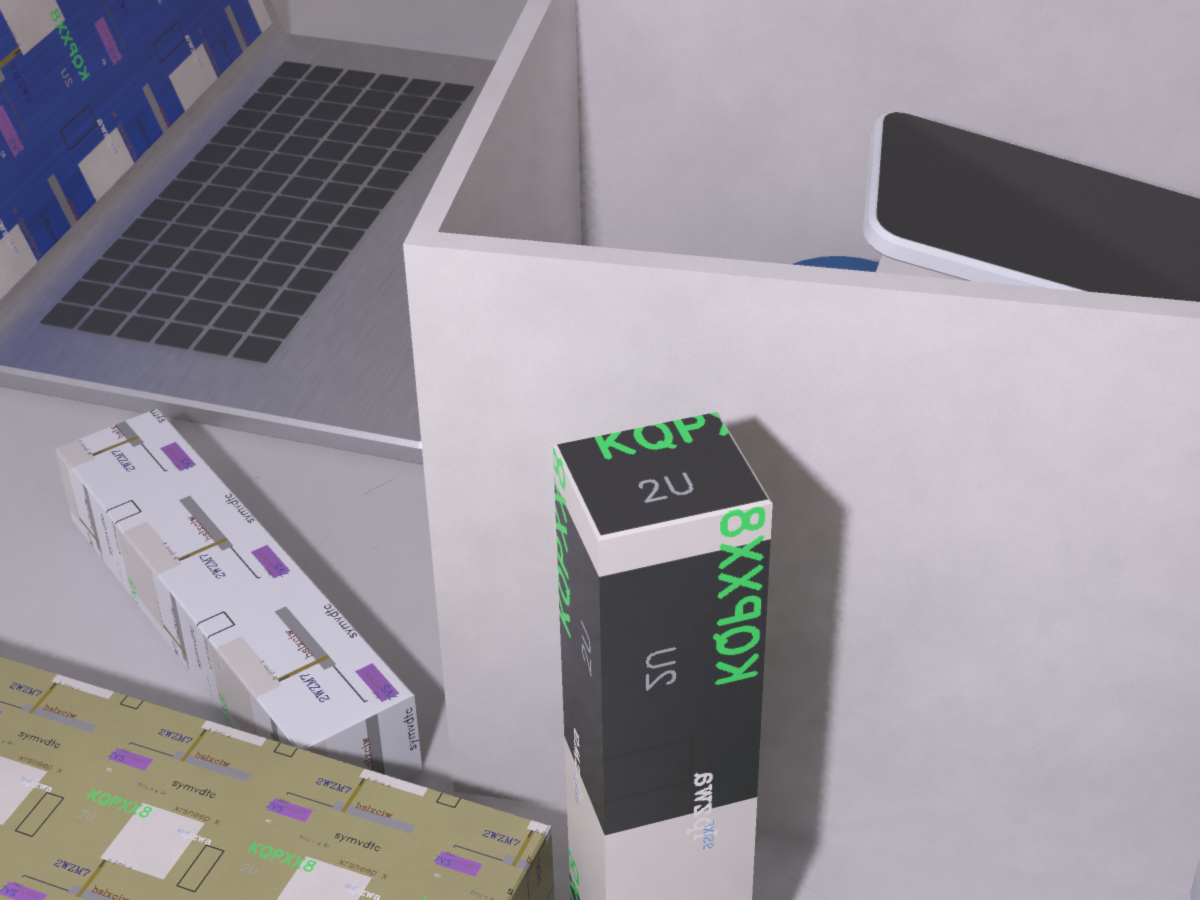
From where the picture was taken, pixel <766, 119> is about 695 millimetres away.
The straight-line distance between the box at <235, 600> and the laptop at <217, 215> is 310 millimetres.
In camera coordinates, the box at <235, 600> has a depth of 680 millimetres.
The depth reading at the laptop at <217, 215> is 936 millimetres.
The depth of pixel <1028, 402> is 515 millimetres.
